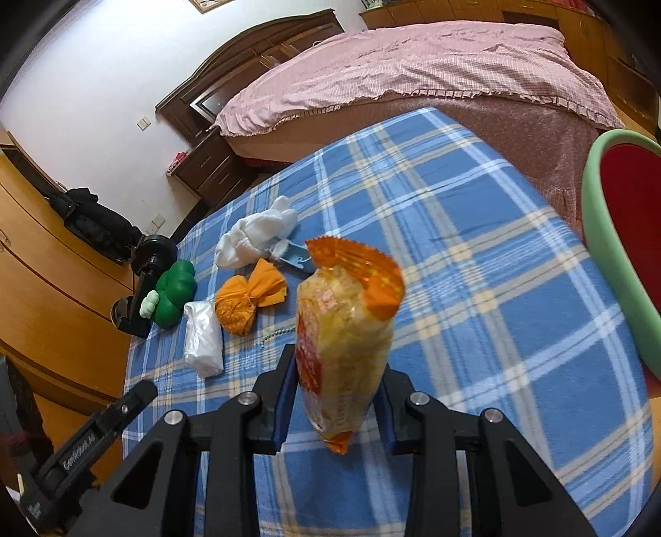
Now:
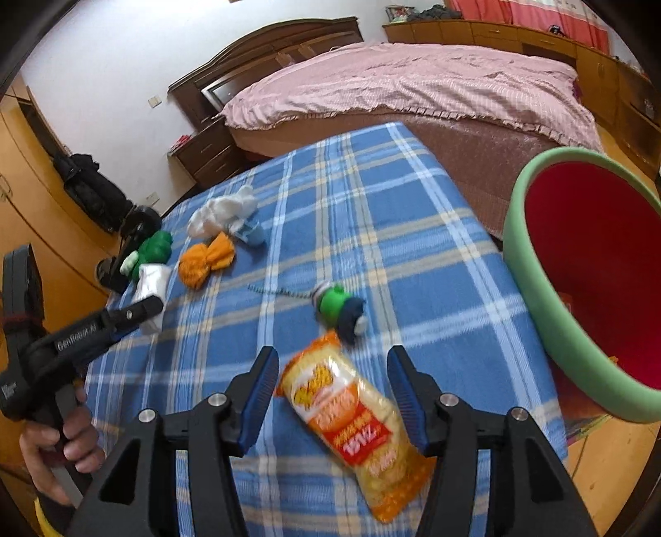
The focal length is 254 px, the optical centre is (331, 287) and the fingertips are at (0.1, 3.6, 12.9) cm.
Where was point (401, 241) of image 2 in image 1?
[498, 252]
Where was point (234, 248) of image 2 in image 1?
[283, 277]
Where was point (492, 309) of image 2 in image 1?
[600, 322]
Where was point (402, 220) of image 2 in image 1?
[489, 226]
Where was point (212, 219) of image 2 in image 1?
[247, 244]
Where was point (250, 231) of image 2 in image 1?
[303, 255]
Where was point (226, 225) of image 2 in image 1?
[266, 249]
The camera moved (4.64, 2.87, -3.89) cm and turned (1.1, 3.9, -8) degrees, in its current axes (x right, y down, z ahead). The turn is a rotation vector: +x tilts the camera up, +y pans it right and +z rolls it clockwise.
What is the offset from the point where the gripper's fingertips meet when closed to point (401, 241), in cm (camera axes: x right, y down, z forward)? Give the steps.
Same point in image 1: (498, 252)
Lens distortion: too large to triangulate
Depth ≈ 18.0 cm
Right of the camera ≈ 5.2 cm
Down from the camera ≈ -3.4 cm
Offset = (right, down, depth) - fingertips = (5.2, -3.4, 18.0) - (0.1, 3.6, 12.9) = (5.1, -7.0, 5.1) cm
Would the fingertips close on that exact spot? no
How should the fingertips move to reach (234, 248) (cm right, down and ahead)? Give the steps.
Same point in image 1: (283, 277)
Lens distortion: too large to triangulate
Depth ≈ 23.5 cm
Right of the camera ≈ -9.6 cm
Down from the camera ≈ -3.8 cm
Offset = (right, down, depth) - fingertips = (-9.6, -3.8, 23.5) - (0.1, 3.6, 12.9) = (-9.7, -7.4, 10.6) cm
Would the fingertips close on that exact spot? no
